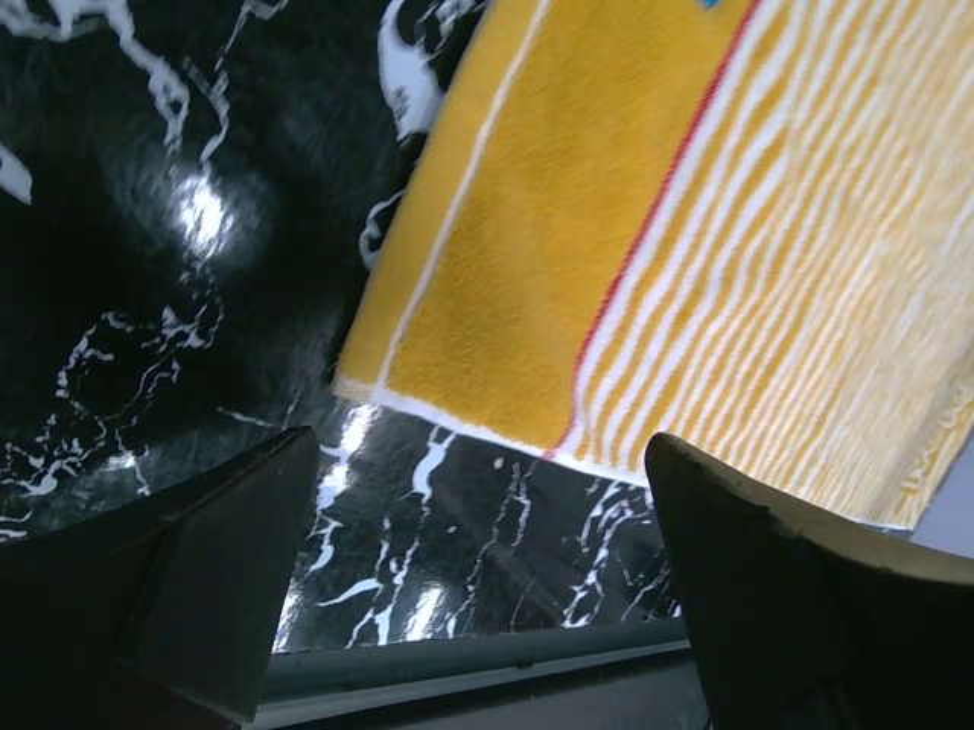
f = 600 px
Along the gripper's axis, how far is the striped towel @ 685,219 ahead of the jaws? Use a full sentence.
The forward distance from the fingertips along the approach axis to the striped towel @ 685,219 is 10.6 centimeters.
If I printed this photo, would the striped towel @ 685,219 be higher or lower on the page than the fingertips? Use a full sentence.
The striped towel @ 685,219 is higher in the photo.
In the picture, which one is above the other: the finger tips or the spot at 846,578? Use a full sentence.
The finger tips appear above the spot at 846,578 in the picture.
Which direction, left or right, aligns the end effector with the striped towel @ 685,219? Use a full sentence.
The striped towel @ 685,219 is positioned to the gripper's right.
